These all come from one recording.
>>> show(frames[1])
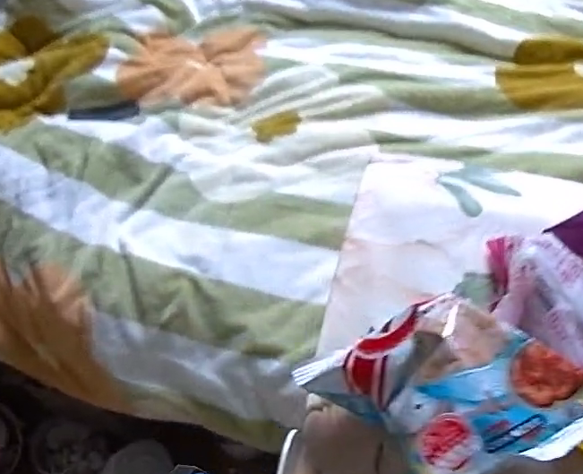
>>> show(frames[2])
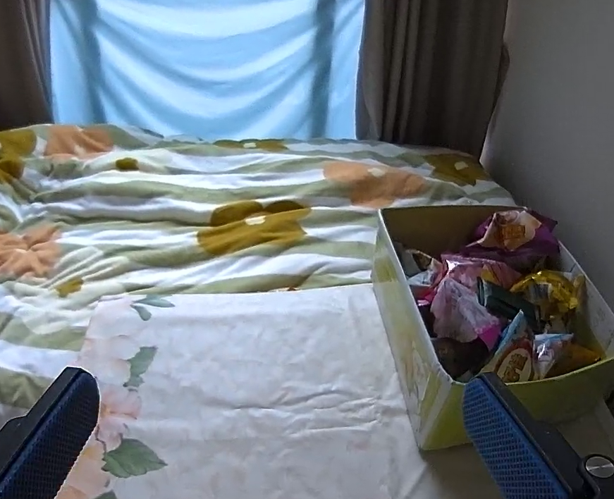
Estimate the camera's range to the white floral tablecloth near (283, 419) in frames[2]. 0.492m
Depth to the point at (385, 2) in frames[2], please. 1.301m
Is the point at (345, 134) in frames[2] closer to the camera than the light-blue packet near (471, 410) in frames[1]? no
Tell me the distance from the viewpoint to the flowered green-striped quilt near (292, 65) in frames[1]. 0.885m
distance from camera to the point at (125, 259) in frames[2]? 1.009m
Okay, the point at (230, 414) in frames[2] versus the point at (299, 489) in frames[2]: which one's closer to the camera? the point at (299, 489) in frames[2]
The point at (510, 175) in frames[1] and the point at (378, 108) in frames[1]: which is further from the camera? the point at (378, 108) in frames[1]
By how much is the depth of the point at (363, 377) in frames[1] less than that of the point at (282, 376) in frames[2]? 0.273m
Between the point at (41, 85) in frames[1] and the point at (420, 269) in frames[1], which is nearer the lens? the point at (420, 269) in frames[1]
